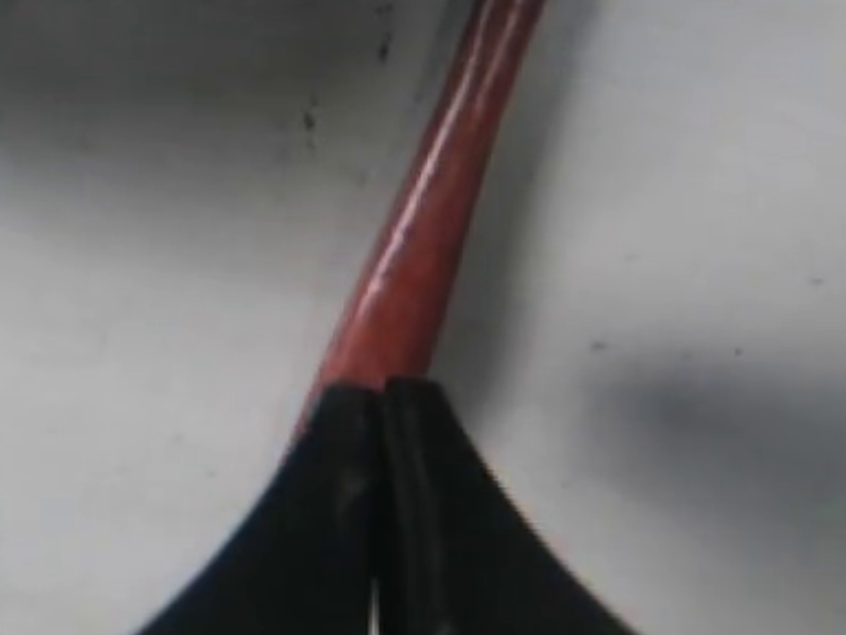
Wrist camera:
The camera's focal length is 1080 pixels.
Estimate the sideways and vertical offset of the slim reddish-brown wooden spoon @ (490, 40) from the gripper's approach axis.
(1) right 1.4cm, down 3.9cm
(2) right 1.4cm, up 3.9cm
2
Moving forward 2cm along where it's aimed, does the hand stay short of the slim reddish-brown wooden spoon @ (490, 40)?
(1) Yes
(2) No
1
